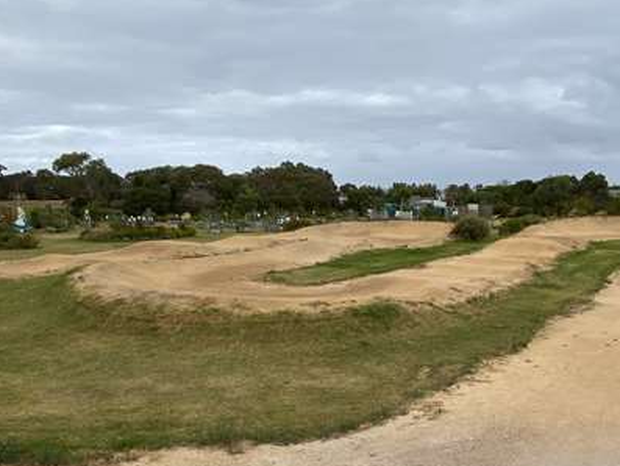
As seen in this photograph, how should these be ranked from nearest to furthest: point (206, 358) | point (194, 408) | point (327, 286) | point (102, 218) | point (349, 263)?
point (194, 408) < point (206, 358) < point (327, 286) < point (349, 263) < point (102, 218)

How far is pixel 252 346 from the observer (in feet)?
40.8

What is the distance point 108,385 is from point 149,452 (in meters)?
3.52

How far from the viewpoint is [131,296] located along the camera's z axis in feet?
51.4

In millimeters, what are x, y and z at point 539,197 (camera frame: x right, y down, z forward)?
(24994, -3637, 67770)

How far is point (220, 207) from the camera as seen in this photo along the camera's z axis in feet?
259

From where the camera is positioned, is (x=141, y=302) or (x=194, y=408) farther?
(x=141, y=302)

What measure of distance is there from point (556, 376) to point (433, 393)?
2350 mm

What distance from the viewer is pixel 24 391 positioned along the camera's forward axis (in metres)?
9.82

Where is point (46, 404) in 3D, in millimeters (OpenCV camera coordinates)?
(-3805, 2497, 9048)

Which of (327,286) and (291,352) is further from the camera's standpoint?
(327,286)

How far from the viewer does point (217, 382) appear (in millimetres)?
10049

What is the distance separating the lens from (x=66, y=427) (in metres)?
7.79

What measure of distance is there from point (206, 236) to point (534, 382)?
38927mm

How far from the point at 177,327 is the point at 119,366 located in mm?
2416

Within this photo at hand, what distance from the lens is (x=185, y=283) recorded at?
2042 cm

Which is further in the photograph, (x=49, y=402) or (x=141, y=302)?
(x=141, y=302)

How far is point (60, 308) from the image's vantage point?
16454 millimetres

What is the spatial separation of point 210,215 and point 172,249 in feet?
119

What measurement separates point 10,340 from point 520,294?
13521mm

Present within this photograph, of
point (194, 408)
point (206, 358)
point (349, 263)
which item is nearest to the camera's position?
point (194, 408)

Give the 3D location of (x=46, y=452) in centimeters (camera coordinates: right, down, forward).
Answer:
(-291, 244, 686)

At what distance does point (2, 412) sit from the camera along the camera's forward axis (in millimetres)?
8678
